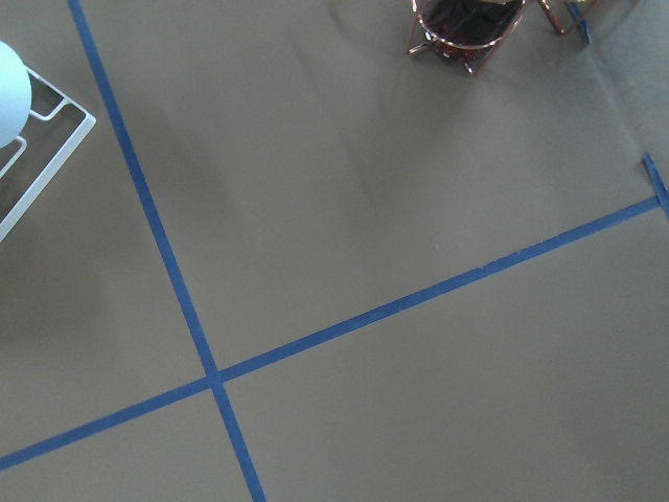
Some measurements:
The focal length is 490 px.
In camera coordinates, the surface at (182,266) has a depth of 40.0 cm.
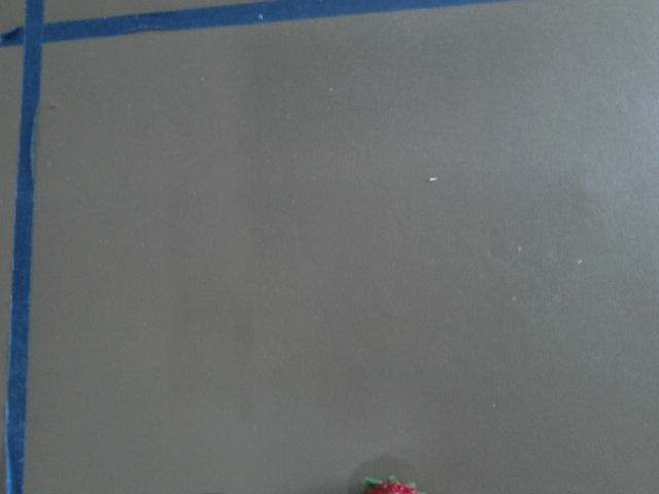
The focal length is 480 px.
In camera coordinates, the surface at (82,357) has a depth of 21.4 cm.
